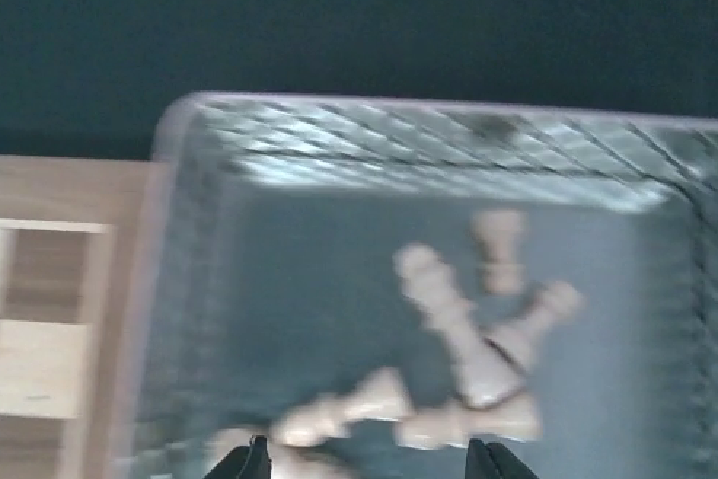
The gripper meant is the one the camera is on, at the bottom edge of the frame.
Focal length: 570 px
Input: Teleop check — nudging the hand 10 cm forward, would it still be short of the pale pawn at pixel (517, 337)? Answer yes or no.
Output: No.
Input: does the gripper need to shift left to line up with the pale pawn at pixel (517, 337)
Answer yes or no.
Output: No.
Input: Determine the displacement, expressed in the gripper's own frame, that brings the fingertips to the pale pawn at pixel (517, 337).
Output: 4.8 cm right, then 2.3 cm down, then 8.1 cm forward.
